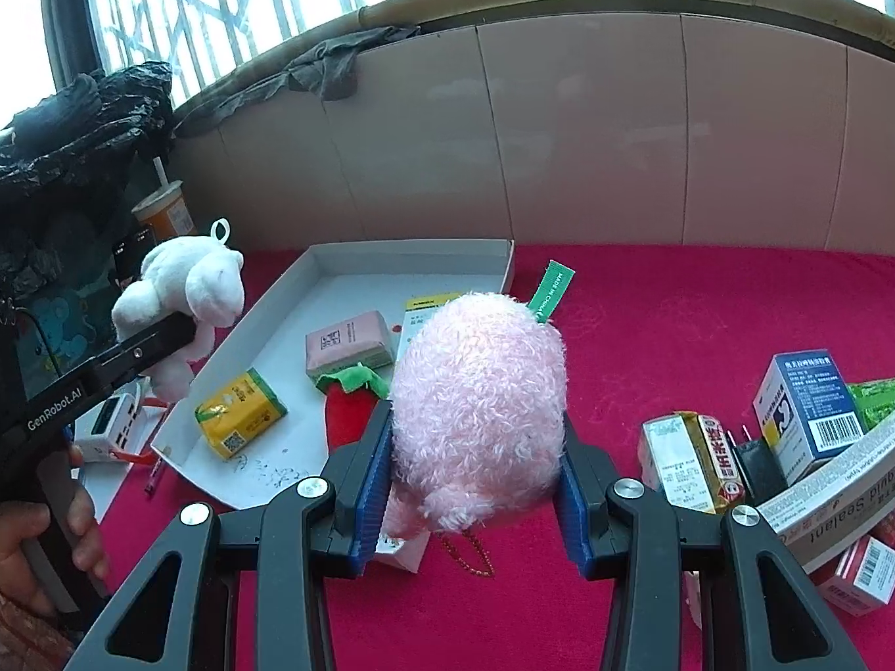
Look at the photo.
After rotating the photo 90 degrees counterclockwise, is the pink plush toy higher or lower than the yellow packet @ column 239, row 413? Higher
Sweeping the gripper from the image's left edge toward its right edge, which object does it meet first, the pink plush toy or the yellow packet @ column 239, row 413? The yellow packet
